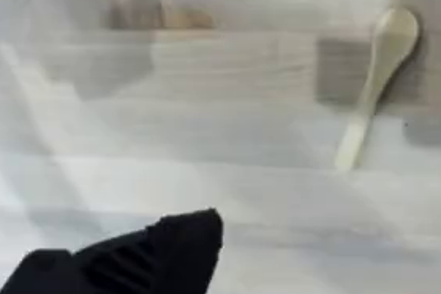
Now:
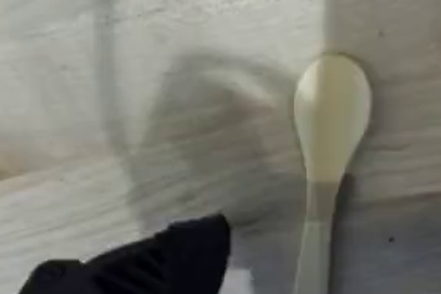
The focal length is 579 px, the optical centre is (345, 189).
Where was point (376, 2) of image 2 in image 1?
out of view
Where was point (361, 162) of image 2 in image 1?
[402, 73]
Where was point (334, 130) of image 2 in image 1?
[392, 50]
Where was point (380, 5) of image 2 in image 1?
out of view
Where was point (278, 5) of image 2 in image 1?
out of view
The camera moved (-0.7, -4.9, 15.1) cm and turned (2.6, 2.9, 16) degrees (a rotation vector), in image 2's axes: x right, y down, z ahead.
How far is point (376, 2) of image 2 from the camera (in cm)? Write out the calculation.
Match in image 1: out of view, so can't triangulate
Estimated depth ≈ 17.4 cm
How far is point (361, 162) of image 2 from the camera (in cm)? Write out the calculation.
Match in image 1: (402, 73)
Lens distortion: small
With the camera's turn undone = (402, 73) rotated by (-2.6, -2.9, -16) degrees = (342, 93)
Parallax in y = 93 - 162 = -69 px
Pixels from centre = 93 - 189 = -96 px
Depth = (focal length · move down - pixels from centre · move ahead) / parallax = (579 · (-4.9) - (-96) · 15.1) / (-69) = (-2837.1 - (-1449.6)) / (-69) = -1387.5 / (-69) = 20.1 cm
